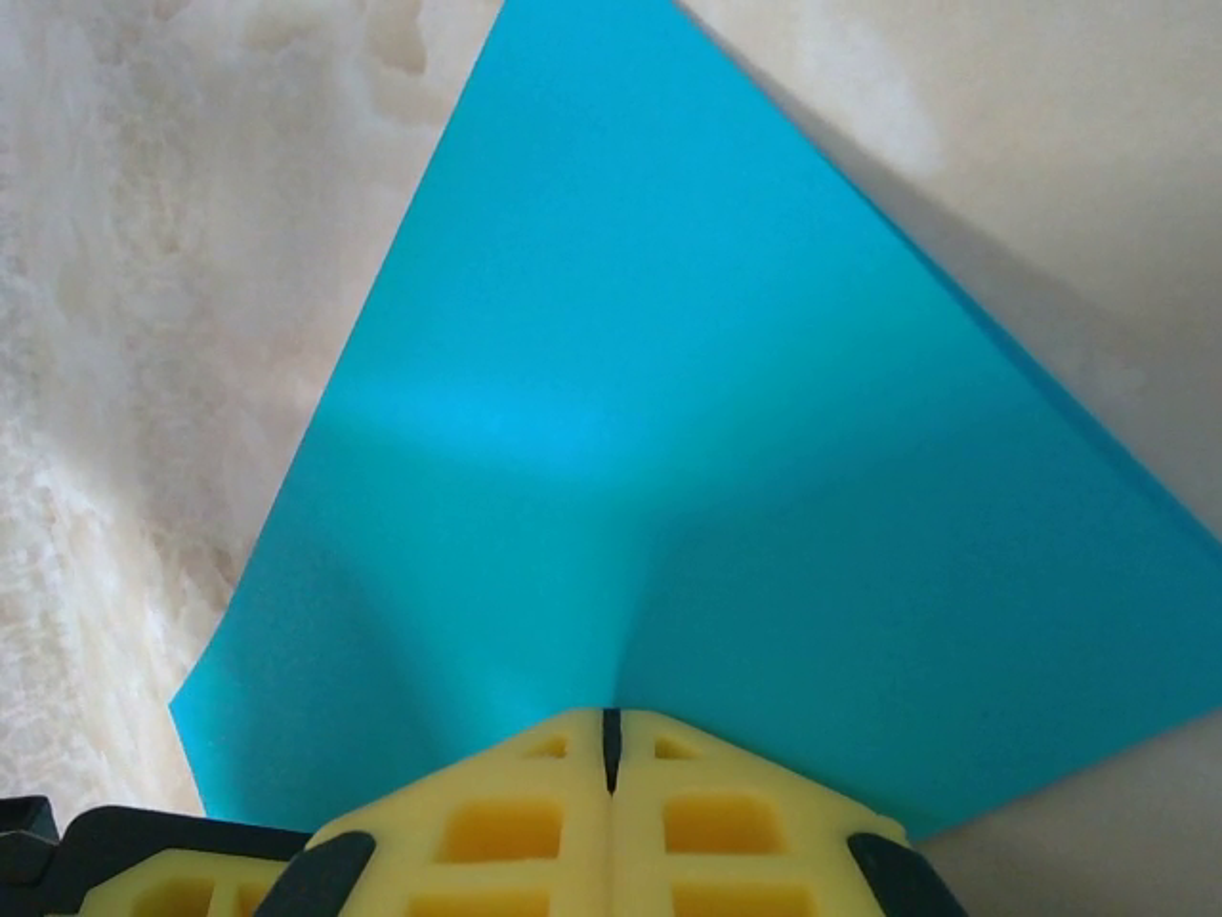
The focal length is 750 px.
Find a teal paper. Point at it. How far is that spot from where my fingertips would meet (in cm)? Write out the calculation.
Where the fingertips would meet: pixel (616, 750), depth: about 9.3 cm
Teal paper: pixel (726, 478), depth: about 7.9 cm
Ahead = object depth - fingertip depth = 7.9 - 9.3 = -1.4 cm
Right of the fingertips: about 1.1 cm
Down from the fingertips: about -3.4 cm
Total distance = sqrt(ahead^2 + right^2 + down^2) = sqrt((-1.4)^2 + 1.1^2 + (-3.4)^2) = 3.8 cm
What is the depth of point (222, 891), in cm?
11.3
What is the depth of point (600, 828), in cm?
6.5
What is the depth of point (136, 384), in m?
0.183
